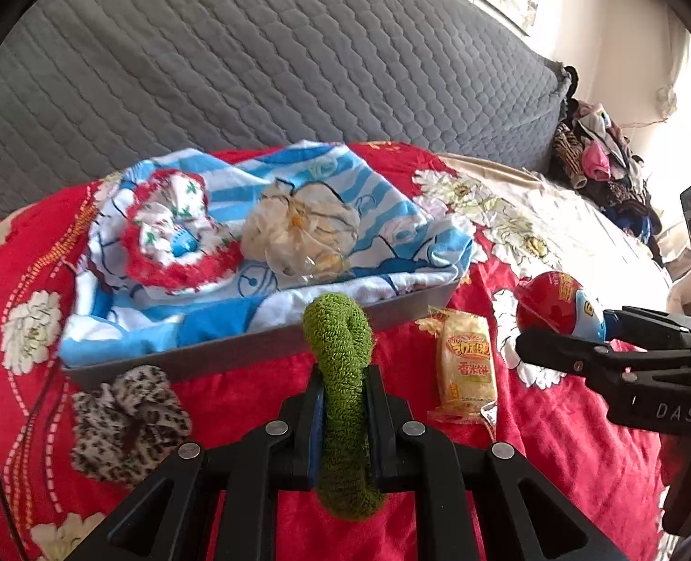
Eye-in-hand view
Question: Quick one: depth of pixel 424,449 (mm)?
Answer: 66 millimeters

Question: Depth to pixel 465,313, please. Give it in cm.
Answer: 20.2 centimeters

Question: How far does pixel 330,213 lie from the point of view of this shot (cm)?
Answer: 21.1 centimeters

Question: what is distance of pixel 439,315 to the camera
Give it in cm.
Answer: 22.2 centimeters

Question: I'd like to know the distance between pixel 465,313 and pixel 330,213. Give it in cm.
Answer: 12.5 centimeters

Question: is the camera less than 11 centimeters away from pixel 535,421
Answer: No

